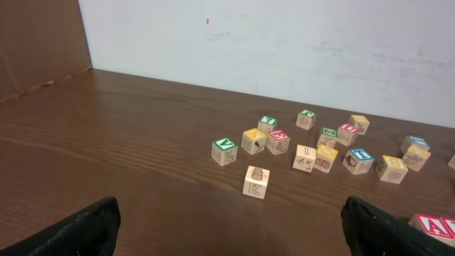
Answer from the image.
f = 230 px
The block at pixel (x=430, y=225) on the left side of the tool?
no
by how far is the block at pixel (x=430, y=225) above or below the gripper axis in the wrist cam image
In millimetres, please.
It's 146 mm down.
The block at pixel (x=430, y=225): how far in front of the fingers, along the direction the hand points? In millimetres, please.
Around 119 mm to go.
